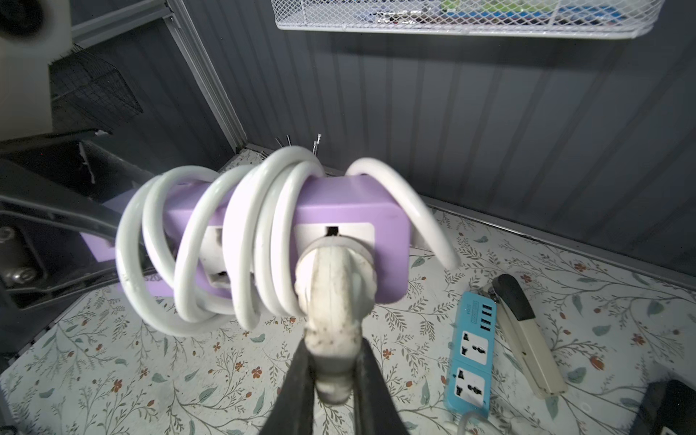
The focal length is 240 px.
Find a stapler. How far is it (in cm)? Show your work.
Position in the image: (528, 330)
Endpoints: (508, 345), (540, 329)
Size in pixels = √((540 − 508)² + (345 − 329)²) = 36 px
Physical size ≈ 5.1 cm
Distance = focal length × physical size ÷ size in pixels = 240 × 5.1 ÷ 36 = 34.0 cm
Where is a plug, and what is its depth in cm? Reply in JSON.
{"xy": [330, 287], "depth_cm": 8.1}
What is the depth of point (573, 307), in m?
0.388
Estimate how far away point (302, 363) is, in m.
0.079
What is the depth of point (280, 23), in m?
0.343
